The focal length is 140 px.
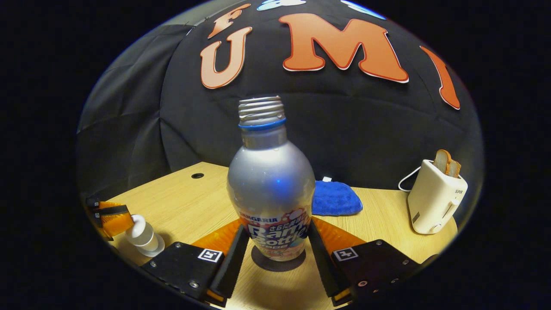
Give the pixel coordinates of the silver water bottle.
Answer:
(271,180)

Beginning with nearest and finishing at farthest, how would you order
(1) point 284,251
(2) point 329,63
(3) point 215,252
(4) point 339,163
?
(3) point 215,252, (1) point 284,251, (2) point 329,63, (4) point 339,163

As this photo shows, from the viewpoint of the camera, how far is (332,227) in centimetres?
10.2

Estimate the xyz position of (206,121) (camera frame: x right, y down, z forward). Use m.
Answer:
(-0.265, -0.160, 0.463)

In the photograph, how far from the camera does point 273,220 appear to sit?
7.4 cm

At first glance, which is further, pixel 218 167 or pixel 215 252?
pixel 218 167

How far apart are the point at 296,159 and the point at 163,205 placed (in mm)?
422

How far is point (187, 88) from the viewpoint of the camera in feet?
1.442

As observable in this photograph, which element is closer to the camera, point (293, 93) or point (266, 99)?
point (266, 99)

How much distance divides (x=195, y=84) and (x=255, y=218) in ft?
2.005

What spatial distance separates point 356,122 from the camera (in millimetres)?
290

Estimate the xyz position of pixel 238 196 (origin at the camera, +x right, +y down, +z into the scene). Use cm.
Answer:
(-2.2, 2.5, 7.5)

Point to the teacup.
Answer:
(146,241)

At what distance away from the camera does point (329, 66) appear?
0.251m

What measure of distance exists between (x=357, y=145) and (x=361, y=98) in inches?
5.44

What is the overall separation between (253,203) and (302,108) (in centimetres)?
32.1

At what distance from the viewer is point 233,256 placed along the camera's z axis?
2.67 inches

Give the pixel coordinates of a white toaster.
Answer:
[433,195]

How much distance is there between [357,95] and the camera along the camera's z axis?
258 mm

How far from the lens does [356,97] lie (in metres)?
0.262
